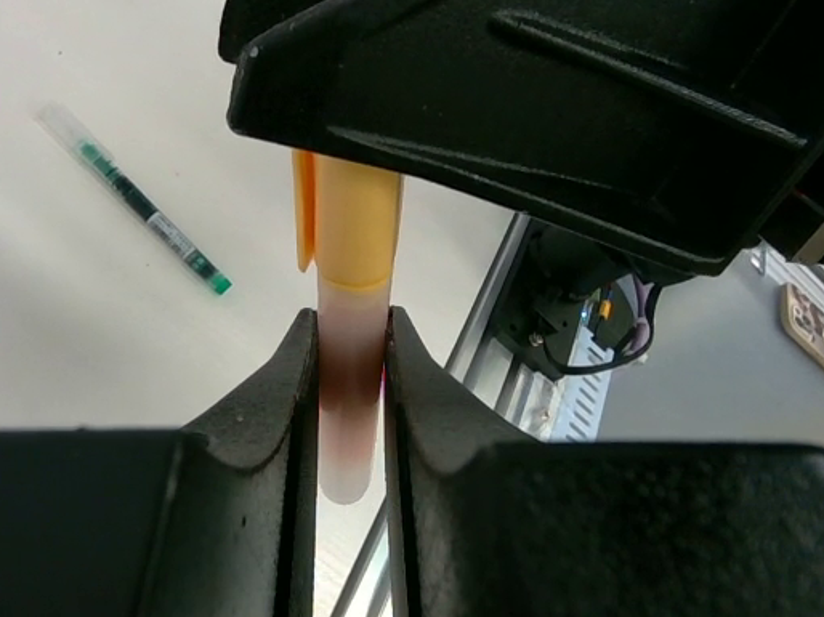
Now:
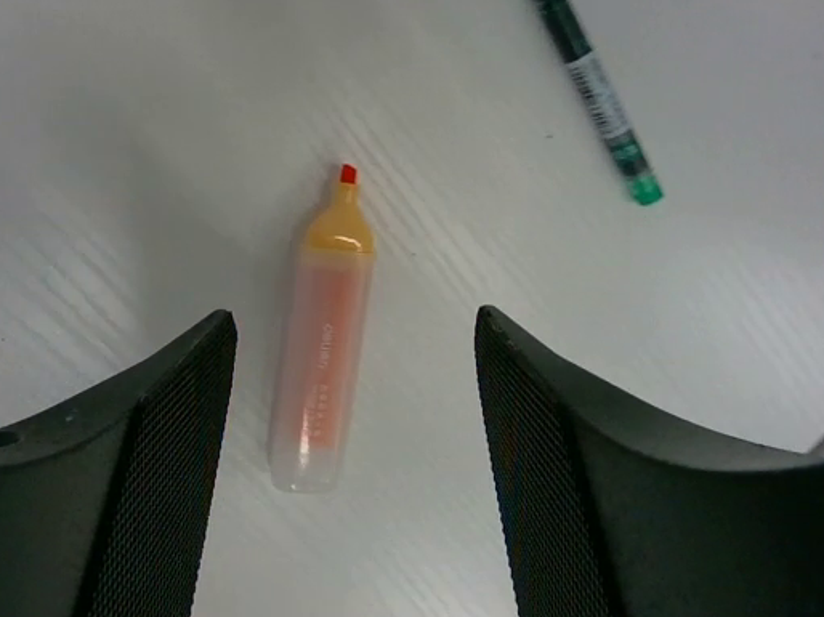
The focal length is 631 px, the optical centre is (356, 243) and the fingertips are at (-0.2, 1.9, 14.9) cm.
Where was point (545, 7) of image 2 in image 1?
[124, 193]
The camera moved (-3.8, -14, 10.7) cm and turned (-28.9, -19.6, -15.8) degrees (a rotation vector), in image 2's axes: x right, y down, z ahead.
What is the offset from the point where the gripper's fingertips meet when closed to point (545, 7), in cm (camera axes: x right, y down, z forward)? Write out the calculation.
In image 1: (124, 193)
Lens distortion: small
With the camera's turn undone = (124, 193) rotated by (28.9, 19.6, 15.8) degrees = (403, -201)
Shift in y = -201 - 7 = -208 px
Pixels from centre = -201 - 243 = -444 px
Depth = (focal length * move down - pixels from centre * move ahead) / shift = (631 * (-14) - (-444) * 10.7) / (-208) = (-8834 - (-4750.8)) / (-208) = -4083.2 / (-208) = 19.6 cm
Right of the camera = (x - centre x) * depth / focal length = (545 - 356) * 19.6 / 631 = 5.9 cm
Down from the camera = (y - centre y) * depth / focal length = (7 - 243) * 19.6 / 631 = -7.3 cm
Offset = (right, down, depth) - fingertips = (5.9, -7.3, 19.6) - (-0.2, 1.9, 14.9) = (6.1, -9.2, 4.7) cm
Would the fingertips close on that exact spot? no
